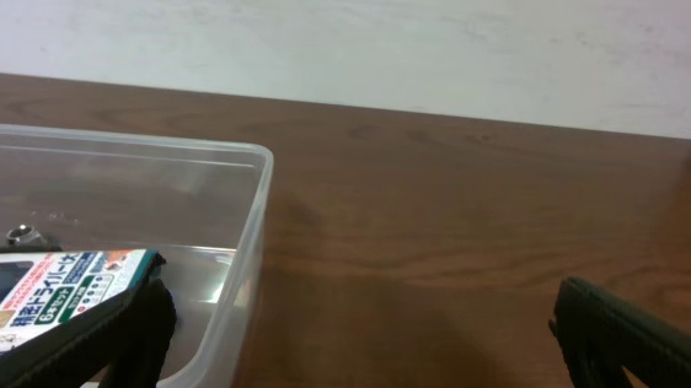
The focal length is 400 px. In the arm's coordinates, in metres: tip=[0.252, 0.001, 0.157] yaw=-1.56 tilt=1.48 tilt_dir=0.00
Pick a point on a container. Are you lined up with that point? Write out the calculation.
Container: pixel (111, 190)
Where the gripper would land if lowered straight down: below the picture
Gap right in the picture ≈ -0.186 m
Gap up in the picture ≈ 0.190 m
Picture right, in the arm's axes = (cos(yaw), sin(yaw)) = (cos(-1.56), sin(-1.56)) = (0.011, -1.000)
Picture up, in the arm's axes = (-sin(yaw), cos(yaw)) = (1.000, 0.011)
Move = gap right · picture right + gap up · picture up = -0.186 · (0.011, -1.000) + 0.190 · (1.000, 0.011) = (0.188, 0.188) m
New position = tip + move = (0.252, 0.001) + (0.188, 0.188) = (0.440, 0.189) m
Length of the move = √(0.188² + 0.188²) = 0.266 m
Lined up (within 0.02 m)? 0.266 ≥ 0.02, so no
